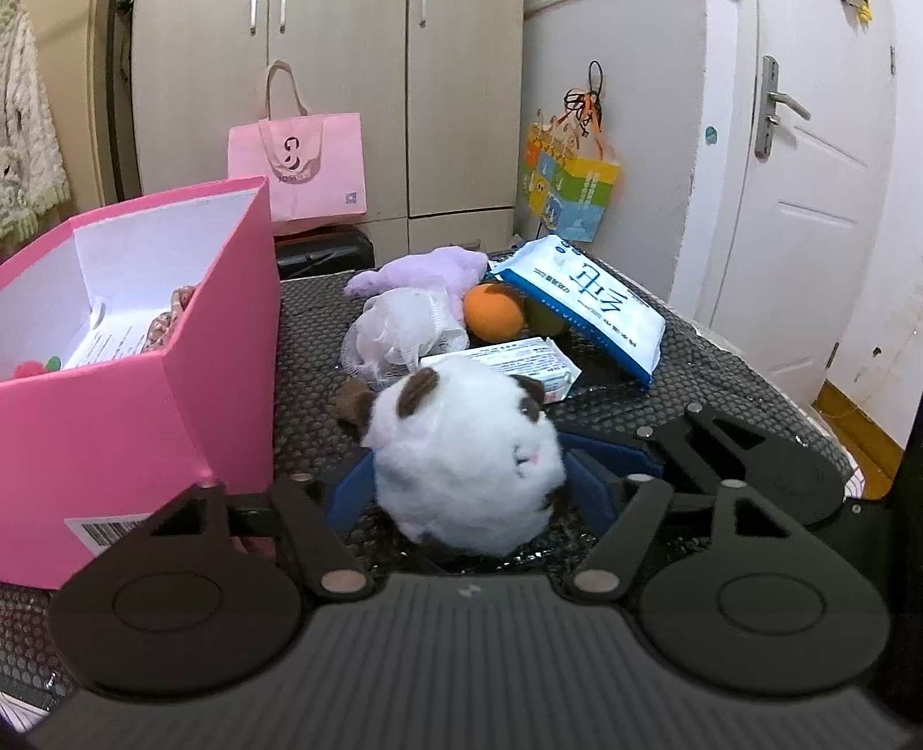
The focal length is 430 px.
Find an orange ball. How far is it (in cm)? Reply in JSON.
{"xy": [495, 316], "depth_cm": 28.7}
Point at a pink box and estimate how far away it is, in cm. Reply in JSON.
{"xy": [104, 441], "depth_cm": 8.2}
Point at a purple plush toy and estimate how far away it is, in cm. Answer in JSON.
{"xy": [453, 269], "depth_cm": 33.8}
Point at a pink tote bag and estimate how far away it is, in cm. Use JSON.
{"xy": [309, 157], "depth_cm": 84.4}
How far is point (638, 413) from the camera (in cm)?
24.0
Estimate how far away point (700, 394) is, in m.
0.258
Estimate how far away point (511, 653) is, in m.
0.044
